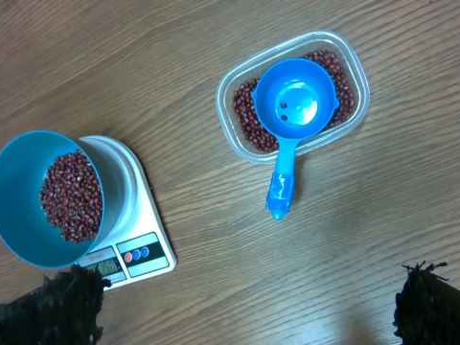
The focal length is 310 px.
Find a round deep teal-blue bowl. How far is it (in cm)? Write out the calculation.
Location: (32, 239)
Edge pixels: (2, 149), (95, 242)
Span in the image = √((95 − 2)² + (242 − 149)²) = 132 px
True span ≈ 16.1 cm
Depth = focal length × true span / span in the image = 310 × 16.1 / 132 = 37.8 cm
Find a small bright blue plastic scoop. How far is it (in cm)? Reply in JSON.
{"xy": [293, 95], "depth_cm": 37.1}
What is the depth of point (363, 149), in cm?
39.0
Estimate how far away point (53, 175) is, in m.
0.43
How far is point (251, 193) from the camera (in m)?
0.42
